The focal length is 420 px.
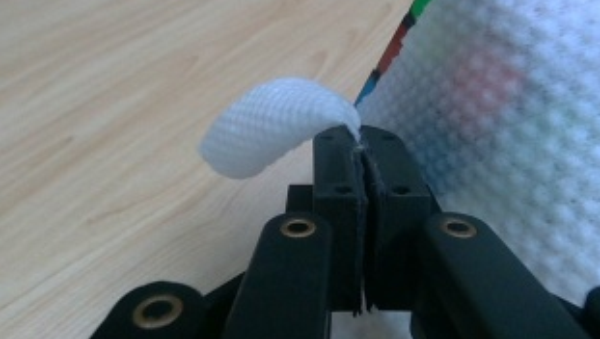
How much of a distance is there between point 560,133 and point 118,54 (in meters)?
0.28

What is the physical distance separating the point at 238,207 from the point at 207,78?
0.10 meters

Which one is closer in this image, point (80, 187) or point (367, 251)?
point (367, 251)

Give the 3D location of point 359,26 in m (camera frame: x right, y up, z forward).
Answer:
(0.047, 0.113, 0.320)

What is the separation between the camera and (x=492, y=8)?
98 mm

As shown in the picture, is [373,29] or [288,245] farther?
[373,29]

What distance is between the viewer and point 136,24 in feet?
1.03

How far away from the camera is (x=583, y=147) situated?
0.304ft

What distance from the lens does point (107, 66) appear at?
0.29 metres

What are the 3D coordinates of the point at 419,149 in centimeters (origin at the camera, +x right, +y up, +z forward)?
(3.0, 0.5, 10.3)

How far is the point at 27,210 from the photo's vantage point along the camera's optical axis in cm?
22.7

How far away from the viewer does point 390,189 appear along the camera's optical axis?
7.8 centimetres

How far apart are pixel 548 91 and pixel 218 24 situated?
0.886ft

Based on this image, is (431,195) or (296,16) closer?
(431,195)

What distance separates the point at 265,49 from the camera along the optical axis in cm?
30.3

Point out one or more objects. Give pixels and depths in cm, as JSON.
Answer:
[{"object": "white textured wipe", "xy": [560, 139], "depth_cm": 9.5}]

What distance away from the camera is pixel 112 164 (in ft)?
0.80
